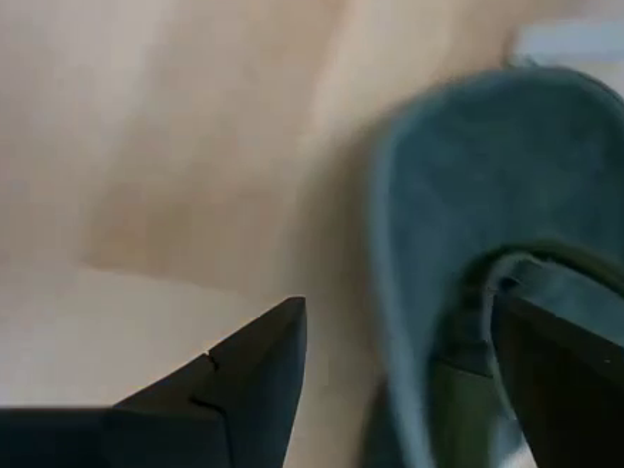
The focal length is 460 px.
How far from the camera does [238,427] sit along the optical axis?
6.3 cm

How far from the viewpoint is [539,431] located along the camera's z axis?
8.1 cm

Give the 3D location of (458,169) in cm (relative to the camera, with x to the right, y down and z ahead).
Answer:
(5.8, -2.5, 17.7)

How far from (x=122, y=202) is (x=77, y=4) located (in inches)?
1.87

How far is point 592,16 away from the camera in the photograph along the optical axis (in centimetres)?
23.0

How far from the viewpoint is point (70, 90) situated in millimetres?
113

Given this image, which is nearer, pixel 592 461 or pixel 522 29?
pixel 592 461

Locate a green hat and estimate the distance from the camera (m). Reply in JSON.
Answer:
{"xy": [513, 246], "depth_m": 0.205}

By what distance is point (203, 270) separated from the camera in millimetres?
146

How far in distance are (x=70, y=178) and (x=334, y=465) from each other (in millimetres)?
169

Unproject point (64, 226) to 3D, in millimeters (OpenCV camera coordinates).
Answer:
(-62, -2, 121)

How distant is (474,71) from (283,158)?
99mm

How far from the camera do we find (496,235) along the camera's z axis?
201 millimetres

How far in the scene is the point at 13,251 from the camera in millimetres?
117

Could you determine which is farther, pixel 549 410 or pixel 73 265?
pixel 73 265

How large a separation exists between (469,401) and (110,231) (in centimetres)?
15.1

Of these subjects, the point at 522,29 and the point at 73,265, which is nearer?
the point at 73,265

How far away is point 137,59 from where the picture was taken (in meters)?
0.119
